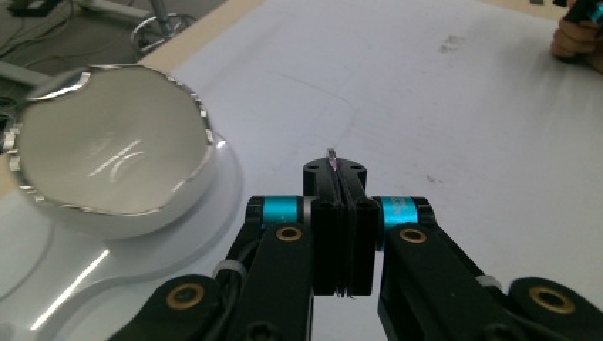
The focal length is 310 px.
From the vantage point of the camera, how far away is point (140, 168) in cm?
28.5

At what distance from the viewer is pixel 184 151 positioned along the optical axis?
27.7 cm

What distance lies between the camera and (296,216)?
8.4 centimetres

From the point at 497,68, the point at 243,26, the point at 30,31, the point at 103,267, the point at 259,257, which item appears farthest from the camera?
the point at 30,31

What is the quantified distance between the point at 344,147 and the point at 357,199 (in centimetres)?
25.2

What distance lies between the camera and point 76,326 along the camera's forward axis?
224 mm

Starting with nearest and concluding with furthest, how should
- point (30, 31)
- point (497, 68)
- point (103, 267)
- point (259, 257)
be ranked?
point (259, 257)
point (103, 267)
point (497, 68)
point (30, 31)

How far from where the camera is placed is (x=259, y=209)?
0.280 feet

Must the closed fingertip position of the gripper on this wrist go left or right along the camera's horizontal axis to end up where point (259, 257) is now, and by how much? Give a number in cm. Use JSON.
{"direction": "left", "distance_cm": 1.8}

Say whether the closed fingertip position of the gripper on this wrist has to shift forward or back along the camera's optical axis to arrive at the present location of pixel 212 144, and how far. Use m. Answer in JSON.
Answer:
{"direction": "forward", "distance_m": 0.127}

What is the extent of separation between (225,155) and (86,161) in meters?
0.115

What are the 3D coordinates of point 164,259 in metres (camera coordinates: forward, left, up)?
(0.246, 0.110, -0.071)

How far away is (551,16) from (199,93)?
1.886 ft

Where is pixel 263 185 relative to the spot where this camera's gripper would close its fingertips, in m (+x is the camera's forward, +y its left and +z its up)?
(0.188, 0.046, -0.007)

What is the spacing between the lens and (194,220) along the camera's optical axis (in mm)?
265

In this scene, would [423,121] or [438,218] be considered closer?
[438,218]

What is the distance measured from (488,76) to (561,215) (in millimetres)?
209

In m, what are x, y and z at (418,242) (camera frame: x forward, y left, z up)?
(0.068, -0.026, -0.016)

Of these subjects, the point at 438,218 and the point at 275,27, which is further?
the point at 275,27

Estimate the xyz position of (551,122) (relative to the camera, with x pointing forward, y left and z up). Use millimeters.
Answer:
(362, -295, 57)

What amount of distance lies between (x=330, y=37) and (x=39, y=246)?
1.372 feet

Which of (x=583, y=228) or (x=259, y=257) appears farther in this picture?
(x=583, y=228)

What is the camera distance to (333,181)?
0.321 feet

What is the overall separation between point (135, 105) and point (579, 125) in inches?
18.81

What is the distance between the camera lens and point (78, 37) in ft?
5.276

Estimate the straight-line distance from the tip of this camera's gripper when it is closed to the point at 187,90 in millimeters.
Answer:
182

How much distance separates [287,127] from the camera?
34.7cm
